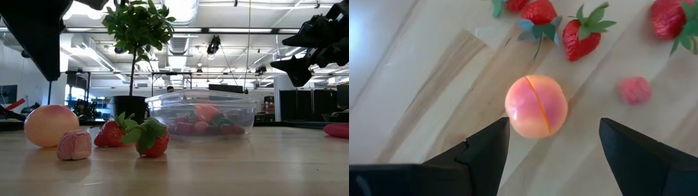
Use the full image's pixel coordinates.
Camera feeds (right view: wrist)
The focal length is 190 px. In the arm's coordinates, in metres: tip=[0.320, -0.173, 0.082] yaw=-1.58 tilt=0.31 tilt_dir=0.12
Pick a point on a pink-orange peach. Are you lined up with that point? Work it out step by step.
Pink-orange peach: pixel (536, 107)
Spot straight below the gripper: (553, 113)
Offset right in the picture ≈ -0.013 m
Offset up in the picture ≈ 0.006 m
Picture right, in the arm's axes = (cos(yaw), sin(yaw)) = (cos(-1.58), sin(-1.58)) = (-0.009, -1.000)
Picture up, in the arm's axes = (-sin(yaw), cos(yaw)) = (1.000, -0.009)
Move = offset right * picture right + offset up * picture up = -0.013 * (-0.009, -1.000) + 0.006 * (1.000, -0.009) = (0.006, 0.013) m
Target = tip + move = (0.320, -0.173) + (0.006, 0.013) = (0.326, -0.160) m
Distance to move = sqrt(0.006^2 + 0.013^2) = 0.014 m
Lined up (within 0.02 m)? 0.014 < 0.02, so yes
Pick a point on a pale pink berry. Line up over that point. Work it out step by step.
Pale pink berry: pixel (635, 90)
Spot straight below the gripper: (553, 113)
Offset right in the picture ≈ 0.073 m
Offset up in the picture ≈ 0.018 m
Picture right, in the arm's axes = (cos(yaw), sin(yaw)) = (cos(-1.58), sin(-1.58)) = (-0.009, -1.000)
Picture up, in the arm's axes = (-sin(yaw), cos(yaw)) = (1.000, -0.009)
Move = offset right * picture right + offset up * picture up = 0.073 * (-0.009, -1.000) + 0.018 * (1.000, -0.009) = (0.017, -0.073) m
Target = tip + move = (0.320, -0.173) + (0.017, -0.073) = (0.337, -0.246) m
Distance to move = sqrt(0.017^2 + (-0.073)^2) = 0.075 m
Lined up before moving (within 0.02 m)? 0.075 >= 0.02, so no
